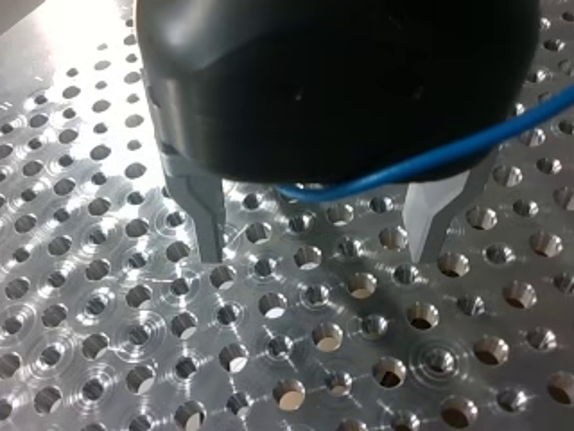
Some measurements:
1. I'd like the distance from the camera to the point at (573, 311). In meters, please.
0.155 meters
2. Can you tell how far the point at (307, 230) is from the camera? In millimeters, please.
184 millimeters
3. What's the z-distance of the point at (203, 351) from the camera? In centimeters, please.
16.3 centimeters
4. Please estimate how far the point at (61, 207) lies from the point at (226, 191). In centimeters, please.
6.4 centimeters
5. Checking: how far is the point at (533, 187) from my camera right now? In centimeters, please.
18.1 centimeters
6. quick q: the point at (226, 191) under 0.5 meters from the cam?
Yes
